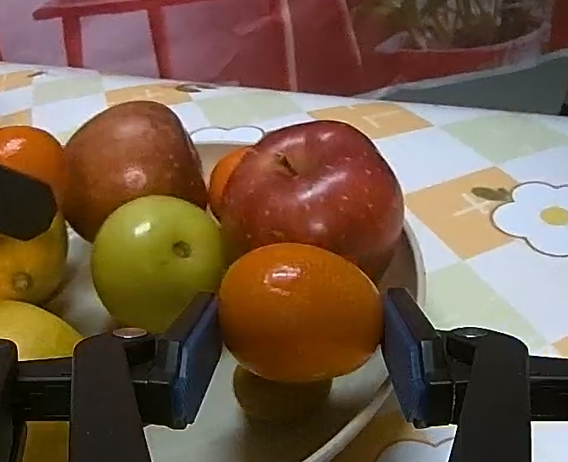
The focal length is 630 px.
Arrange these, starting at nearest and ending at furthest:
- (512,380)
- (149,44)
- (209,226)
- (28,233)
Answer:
(512,380)
(28,233)
(209,226)
(149,44)

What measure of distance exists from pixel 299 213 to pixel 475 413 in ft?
0.384

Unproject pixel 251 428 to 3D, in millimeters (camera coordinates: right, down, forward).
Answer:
(-10, 60, 187)

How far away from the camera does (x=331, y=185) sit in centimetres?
19.0

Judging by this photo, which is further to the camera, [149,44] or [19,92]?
[149,44]

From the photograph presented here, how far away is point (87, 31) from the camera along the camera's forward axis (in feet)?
2.770

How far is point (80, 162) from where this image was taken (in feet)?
0.762

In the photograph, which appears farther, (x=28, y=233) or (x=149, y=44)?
(x=149, y=44)

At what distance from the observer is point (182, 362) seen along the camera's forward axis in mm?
106

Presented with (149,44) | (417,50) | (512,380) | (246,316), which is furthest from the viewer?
(417,50)

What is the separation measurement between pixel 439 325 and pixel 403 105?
18.7 cm

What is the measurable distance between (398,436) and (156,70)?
811 mm

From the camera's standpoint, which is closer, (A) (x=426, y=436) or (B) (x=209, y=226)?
(A) (x=426, y=436)

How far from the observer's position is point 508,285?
227 millimetres

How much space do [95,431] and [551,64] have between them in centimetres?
120.8

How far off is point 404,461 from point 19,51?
82.8cm

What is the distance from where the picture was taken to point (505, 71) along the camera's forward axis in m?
1.076

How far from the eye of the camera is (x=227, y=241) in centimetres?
20.7

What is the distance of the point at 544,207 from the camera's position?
0.862ft

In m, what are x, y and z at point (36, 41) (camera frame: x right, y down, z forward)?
(-0.354, -0.261, 0.822)

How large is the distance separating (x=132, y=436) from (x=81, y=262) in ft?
0.658

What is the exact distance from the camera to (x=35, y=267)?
21.6 cm

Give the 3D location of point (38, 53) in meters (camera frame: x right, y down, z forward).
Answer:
(-0.353, -0.246, 0.832)
